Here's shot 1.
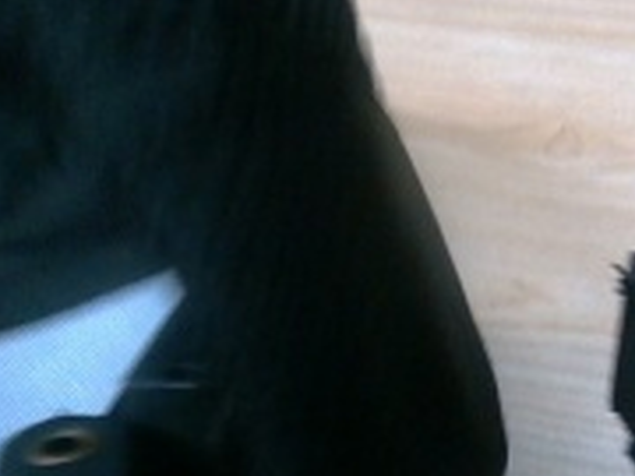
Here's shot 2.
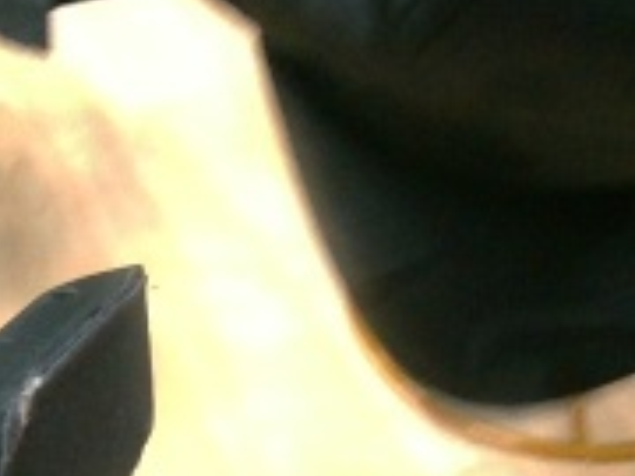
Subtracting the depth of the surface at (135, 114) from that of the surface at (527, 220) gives -0.187 meters.
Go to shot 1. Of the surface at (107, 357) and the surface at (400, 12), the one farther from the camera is the surface at (400, 12).
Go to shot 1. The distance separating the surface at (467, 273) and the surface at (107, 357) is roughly 0.104 meters.
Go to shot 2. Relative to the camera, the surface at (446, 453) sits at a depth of 0.236 meters.
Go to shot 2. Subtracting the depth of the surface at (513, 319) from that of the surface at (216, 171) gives 0.136 meters.
